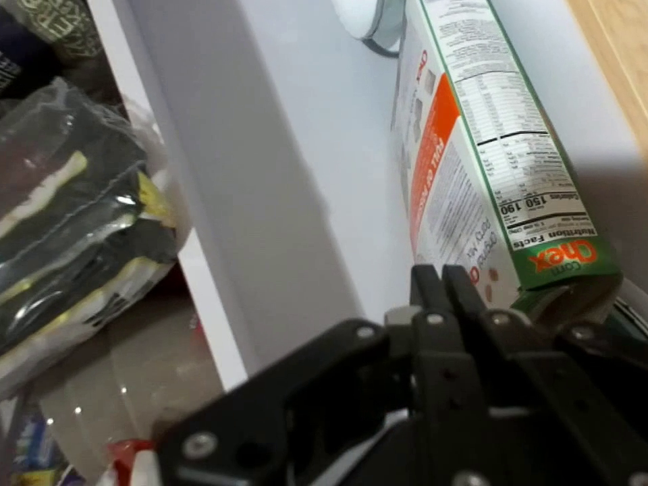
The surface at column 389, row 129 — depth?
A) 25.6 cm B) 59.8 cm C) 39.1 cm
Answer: B
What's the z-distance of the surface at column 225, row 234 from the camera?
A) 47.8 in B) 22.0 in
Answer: B
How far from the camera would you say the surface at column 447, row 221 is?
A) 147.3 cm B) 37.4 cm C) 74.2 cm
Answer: B
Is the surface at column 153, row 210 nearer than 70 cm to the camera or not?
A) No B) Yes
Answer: B
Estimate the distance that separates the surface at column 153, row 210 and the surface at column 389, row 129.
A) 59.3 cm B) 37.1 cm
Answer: B
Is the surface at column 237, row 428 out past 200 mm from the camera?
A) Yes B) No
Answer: B
